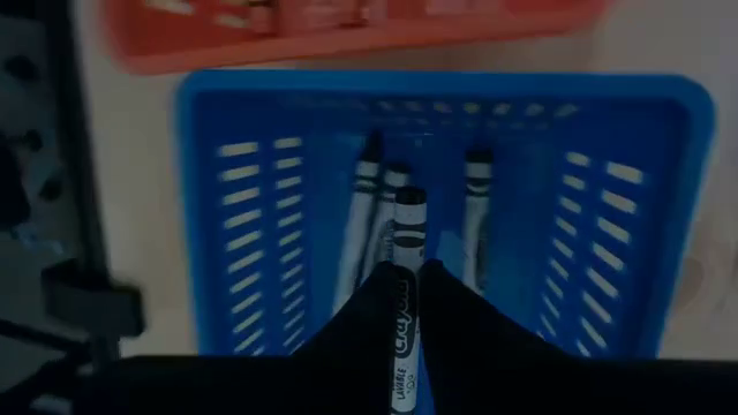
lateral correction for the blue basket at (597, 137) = Right.
